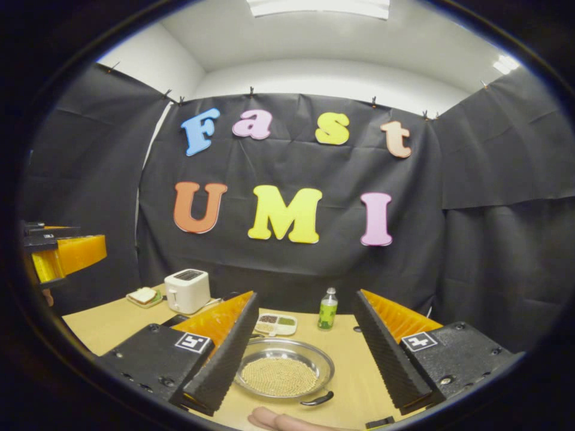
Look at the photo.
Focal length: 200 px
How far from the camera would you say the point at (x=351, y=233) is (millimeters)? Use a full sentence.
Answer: The point at (x=351, y=233) appears at a camera distance of 924 mm.
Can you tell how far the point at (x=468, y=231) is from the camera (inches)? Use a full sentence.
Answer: From where the picture was taken, the point at (x=468, y=231) is about 24.4 in away.
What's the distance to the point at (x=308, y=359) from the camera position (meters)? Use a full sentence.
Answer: From the lens, the point at (x=308, y=359) is about 0.428 m away.
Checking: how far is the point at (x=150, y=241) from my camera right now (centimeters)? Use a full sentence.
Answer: The camera sees the point at (x=150, y=241) at a depth of 89.8 cm.
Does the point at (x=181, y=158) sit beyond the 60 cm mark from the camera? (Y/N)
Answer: Y.
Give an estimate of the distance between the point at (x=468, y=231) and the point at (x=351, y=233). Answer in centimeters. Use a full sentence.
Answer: Between the point at (x=468, y=231) and the point at (x=351, y=233), the distance is 63.4 cm.
